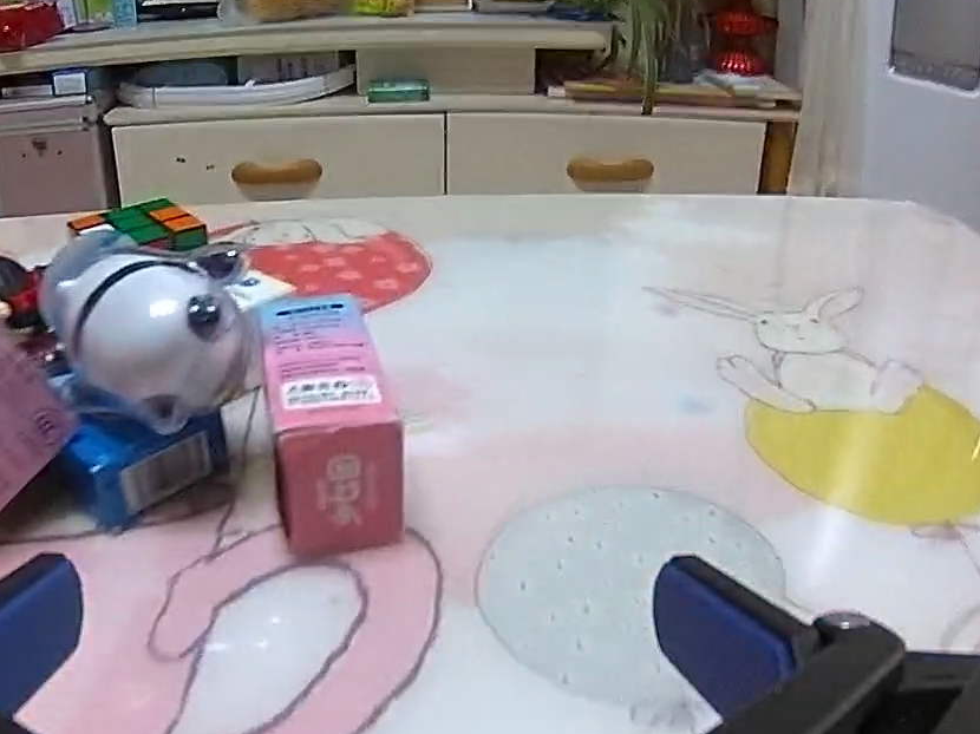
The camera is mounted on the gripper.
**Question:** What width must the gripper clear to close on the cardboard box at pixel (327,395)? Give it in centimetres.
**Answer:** 3.3 centimetres

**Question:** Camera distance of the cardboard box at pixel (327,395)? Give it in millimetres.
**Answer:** 242 millimetres

